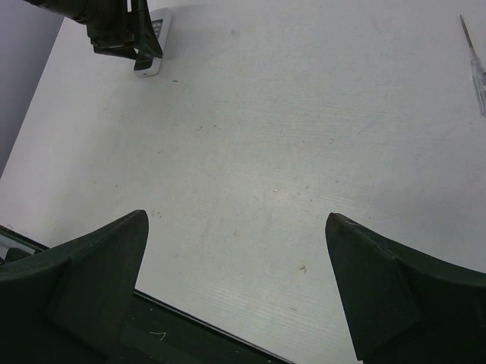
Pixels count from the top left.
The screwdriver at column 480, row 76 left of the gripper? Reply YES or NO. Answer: NO.
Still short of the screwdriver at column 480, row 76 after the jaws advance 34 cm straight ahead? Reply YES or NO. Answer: NO.
